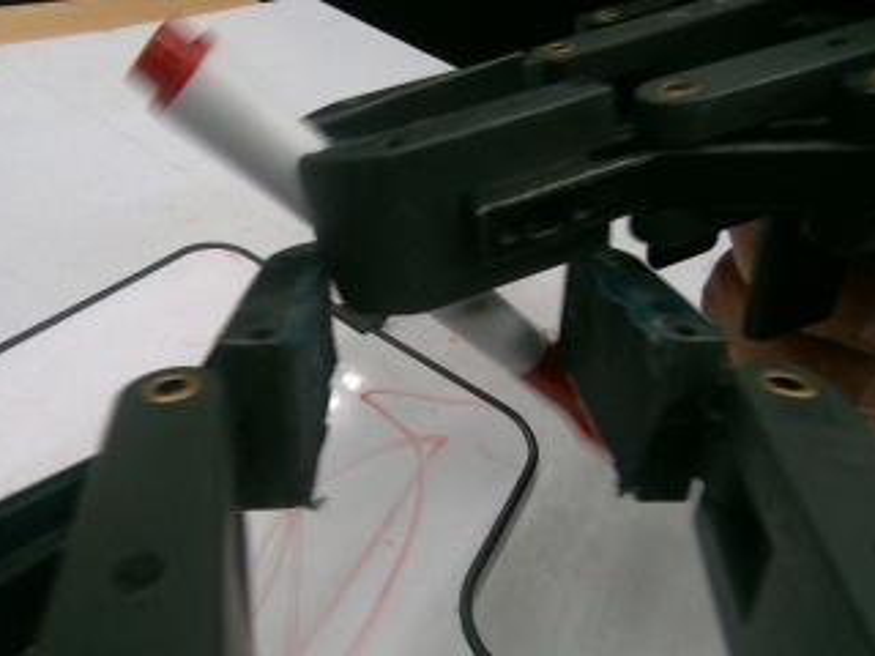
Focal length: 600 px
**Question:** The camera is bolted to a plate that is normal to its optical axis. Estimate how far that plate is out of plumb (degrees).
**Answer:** 40°

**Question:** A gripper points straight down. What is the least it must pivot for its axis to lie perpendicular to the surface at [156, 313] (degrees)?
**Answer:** 0°

